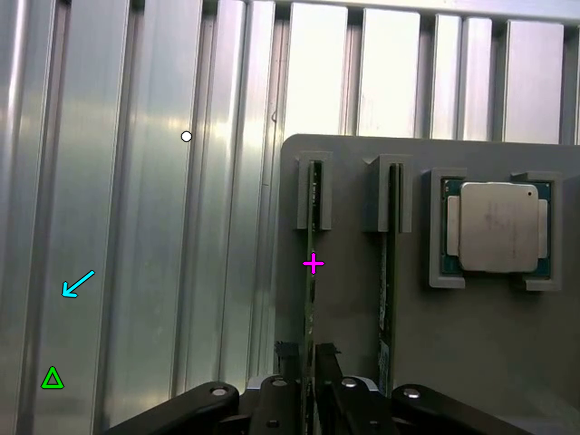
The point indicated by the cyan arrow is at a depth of 186 millimeters.
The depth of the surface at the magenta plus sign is 172 millimeters.
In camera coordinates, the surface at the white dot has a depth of 190 millimeters.
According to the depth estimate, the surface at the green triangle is 184 millimeters from the camera.
